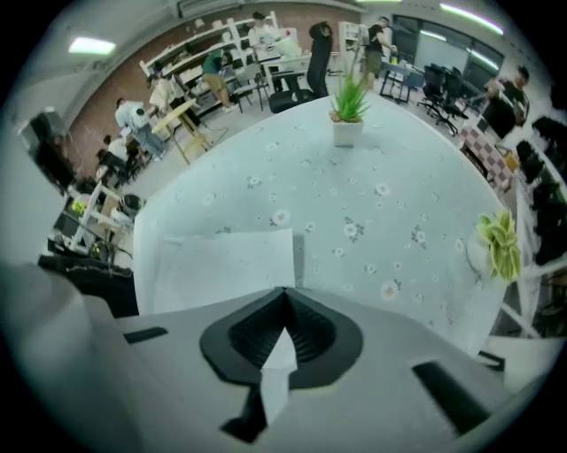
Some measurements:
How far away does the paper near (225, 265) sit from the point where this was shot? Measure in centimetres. 16.0cm
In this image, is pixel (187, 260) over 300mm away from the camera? no
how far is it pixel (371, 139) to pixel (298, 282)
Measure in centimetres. 27.7cm
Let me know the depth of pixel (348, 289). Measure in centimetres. 12.5cm
